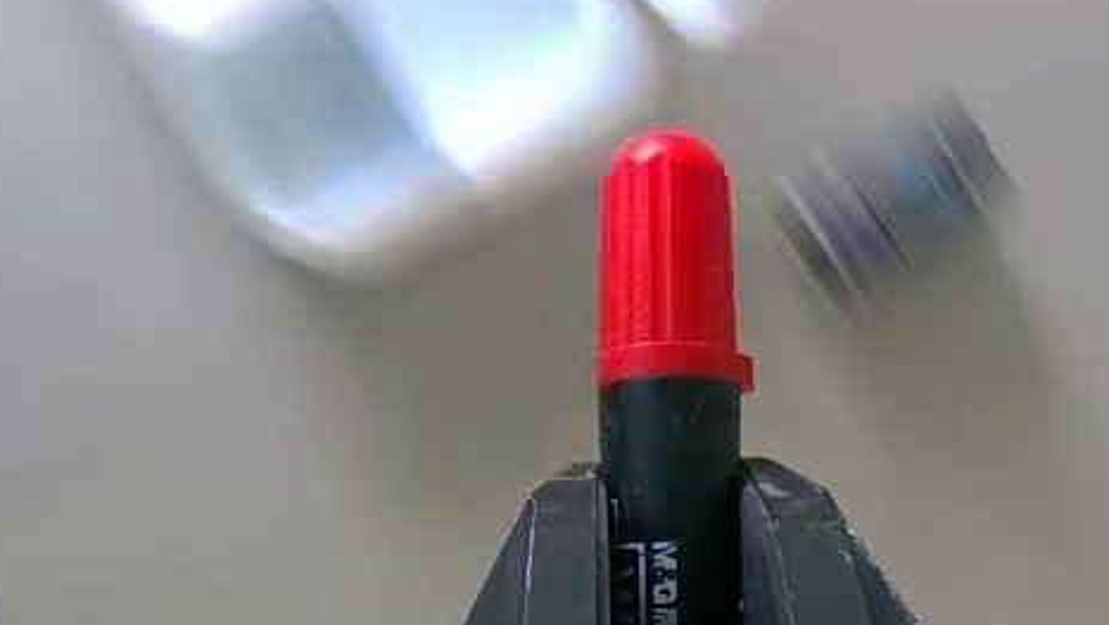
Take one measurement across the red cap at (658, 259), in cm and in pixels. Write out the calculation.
Physical span ≈ 1.8 cm
Endpoints: (601, 259), (731, 261)
Apparent span = sqrt((731 - 601)^2 + (261 - 259)^2) = 130 px
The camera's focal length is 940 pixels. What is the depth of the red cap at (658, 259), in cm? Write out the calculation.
Distance from the camera = focal length * physical span / apparent span = 940 * 1.8 / 130 = 13.0 cm
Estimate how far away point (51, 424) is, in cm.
19.2
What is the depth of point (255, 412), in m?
0.20
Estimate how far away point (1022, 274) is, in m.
0.21
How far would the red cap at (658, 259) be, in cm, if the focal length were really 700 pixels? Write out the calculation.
Distance from the camera = focal length * physical span / apparent span = 700 * 1.8 / 130 = 9.7 cm
